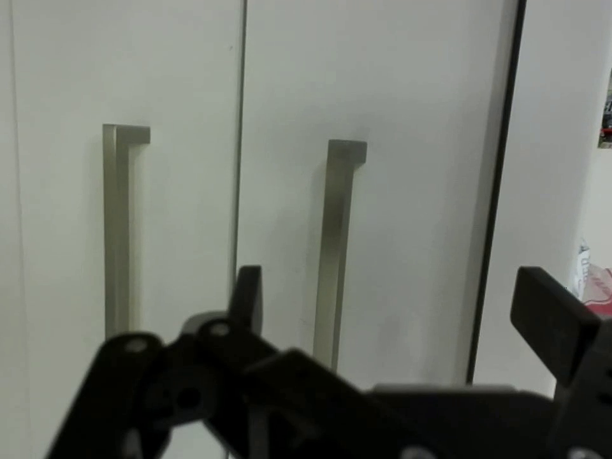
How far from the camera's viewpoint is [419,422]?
0.283 ft

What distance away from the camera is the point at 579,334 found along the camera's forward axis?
0.126 m

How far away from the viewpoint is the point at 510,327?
0.240 m

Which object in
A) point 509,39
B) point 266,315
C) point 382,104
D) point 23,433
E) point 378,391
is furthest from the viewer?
point 23,433

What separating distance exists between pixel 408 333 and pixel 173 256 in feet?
0.605

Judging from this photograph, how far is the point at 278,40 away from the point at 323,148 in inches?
2.97

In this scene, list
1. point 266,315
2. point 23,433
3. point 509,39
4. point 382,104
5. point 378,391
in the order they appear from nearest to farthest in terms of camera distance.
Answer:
point 378,391, point 509,39, point 382,104, point 266,315, point 23,433

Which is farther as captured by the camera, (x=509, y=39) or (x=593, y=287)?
(x=593, y=287)

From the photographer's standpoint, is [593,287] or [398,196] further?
[593,287]

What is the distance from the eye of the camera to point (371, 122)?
28.0cm

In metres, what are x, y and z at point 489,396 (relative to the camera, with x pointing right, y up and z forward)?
(0.037, -0.034, 0.096)

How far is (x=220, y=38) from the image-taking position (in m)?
0.317

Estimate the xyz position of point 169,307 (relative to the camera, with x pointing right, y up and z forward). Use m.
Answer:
(-0.107, -0.061, 0.366)

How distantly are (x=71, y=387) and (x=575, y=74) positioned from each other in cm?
46.1

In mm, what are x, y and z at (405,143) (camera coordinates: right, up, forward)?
(58, 50, 272)

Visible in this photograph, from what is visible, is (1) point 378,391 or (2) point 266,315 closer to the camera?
(1) point 378,391

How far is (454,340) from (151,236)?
0.763 ft

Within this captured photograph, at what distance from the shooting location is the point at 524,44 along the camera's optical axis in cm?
22.2

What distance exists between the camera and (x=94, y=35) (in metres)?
0.369

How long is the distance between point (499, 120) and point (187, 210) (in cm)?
21.8

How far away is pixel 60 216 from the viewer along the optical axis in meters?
0.405

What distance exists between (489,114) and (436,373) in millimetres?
151

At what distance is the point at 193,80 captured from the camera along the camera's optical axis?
1.087 feet
